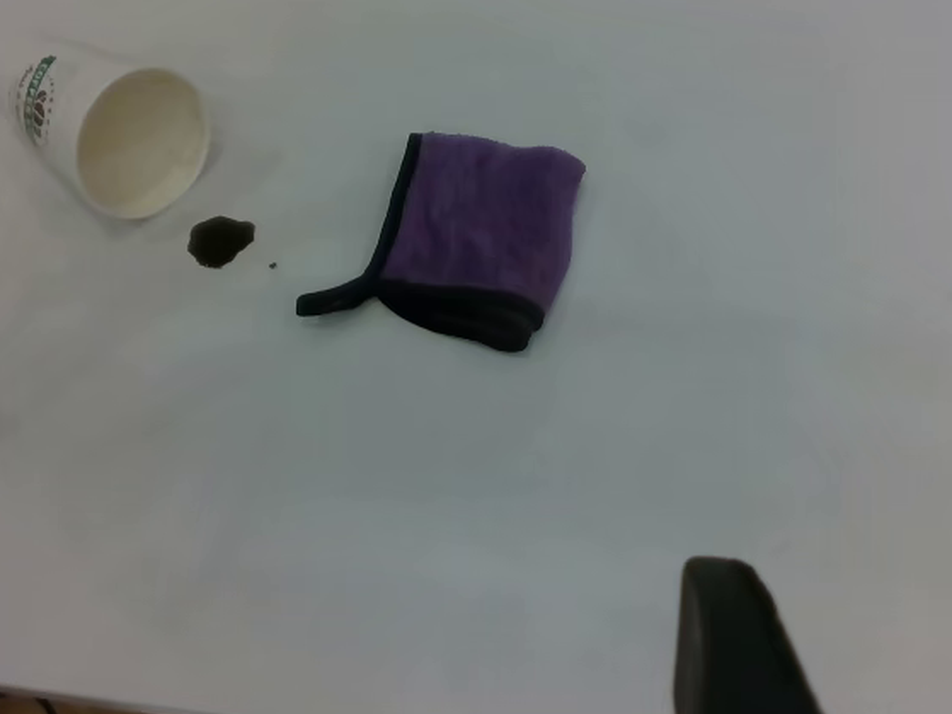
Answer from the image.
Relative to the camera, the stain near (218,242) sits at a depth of 61.2 cm.
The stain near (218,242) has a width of 3.8 cm.
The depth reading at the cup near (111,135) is 60.2 cm.
